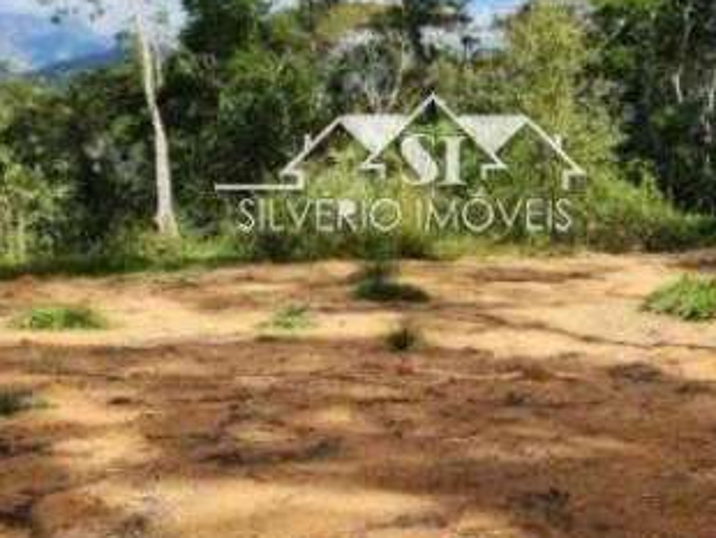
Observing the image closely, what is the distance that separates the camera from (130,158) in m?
27.3

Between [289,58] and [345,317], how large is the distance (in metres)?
16.8

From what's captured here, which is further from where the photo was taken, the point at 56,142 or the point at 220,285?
the point at 56,142

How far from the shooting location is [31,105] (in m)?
26.5

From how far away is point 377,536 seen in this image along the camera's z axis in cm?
307

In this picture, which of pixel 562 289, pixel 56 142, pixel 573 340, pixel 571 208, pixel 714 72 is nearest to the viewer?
pixel 573 340

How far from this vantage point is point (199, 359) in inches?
231

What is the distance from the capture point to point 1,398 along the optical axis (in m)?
4.77

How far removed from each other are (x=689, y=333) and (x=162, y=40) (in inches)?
691

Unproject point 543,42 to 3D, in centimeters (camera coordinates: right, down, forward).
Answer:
(233, -283, 1500)

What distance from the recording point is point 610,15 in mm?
37399

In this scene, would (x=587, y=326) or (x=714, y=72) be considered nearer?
(x=587, y=326)

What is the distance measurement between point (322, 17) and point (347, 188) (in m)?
10.0

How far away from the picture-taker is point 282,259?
11.6m

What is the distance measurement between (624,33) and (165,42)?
67.0ft

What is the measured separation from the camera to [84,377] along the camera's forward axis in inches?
212

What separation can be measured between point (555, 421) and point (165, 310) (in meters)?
4.33

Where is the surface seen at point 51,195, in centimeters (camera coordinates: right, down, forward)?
(-389, -95, 1559)

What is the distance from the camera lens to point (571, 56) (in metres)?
15.2

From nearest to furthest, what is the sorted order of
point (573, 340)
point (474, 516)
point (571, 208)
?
1. point (474, 516)
2. point (573, 340)
3. point (571, 208)

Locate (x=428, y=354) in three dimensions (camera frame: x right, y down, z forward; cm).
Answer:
(34, 41, 591)

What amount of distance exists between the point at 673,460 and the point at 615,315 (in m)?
3.58

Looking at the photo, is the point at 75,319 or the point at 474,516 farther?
the point at 75,319
